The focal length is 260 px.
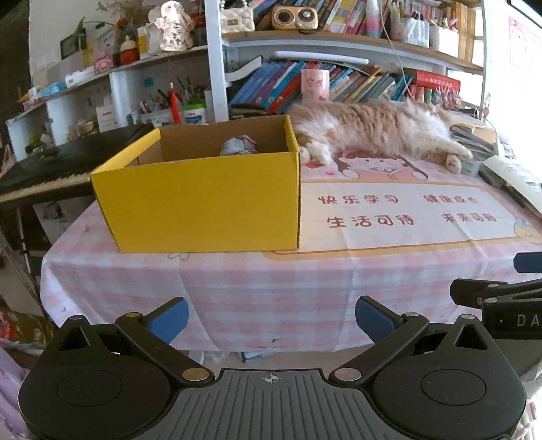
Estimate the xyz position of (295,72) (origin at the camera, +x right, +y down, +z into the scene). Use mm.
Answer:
(78, -472, 726)

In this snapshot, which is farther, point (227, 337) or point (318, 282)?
point (227, 337)

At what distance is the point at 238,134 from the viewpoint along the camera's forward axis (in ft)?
1.370

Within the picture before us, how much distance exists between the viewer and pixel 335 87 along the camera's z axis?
747 mm

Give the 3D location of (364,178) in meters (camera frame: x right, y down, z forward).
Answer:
(0.174, -0.079, 0.459)

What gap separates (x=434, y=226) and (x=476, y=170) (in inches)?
13.61

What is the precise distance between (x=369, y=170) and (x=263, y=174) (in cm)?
33.1

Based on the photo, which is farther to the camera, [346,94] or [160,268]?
[346,94]

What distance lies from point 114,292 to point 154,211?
15.3cm

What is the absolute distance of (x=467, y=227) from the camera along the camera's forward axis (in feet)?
1.043

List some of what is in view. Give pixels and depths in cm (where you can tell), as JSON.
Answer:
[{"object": "pink checked tablecloth", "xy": [237, 285], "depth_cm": 28.3}, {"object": "printed mat", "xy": [403, 219], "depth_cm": 34.3}, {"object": "black keyboard", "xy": [46, 167]}, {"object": "table", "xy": [272, 298], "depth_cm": 29.3}, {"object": "yellow cardboard box", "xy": [206, 201], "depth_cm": 25.8}]

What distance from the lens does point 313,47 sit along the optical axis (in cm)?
72.8

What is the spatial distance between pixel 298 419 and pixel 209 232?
25.0 centimetres

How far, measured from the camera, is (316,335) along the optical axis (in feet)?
1.093

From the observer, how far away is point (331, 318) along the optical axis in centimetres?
31.1

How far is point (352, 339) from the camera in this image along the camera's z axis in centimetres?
34.4

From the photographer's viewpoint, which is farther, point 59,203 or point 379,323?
point 59,203

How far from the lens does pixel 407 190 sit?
41.9 centimetres
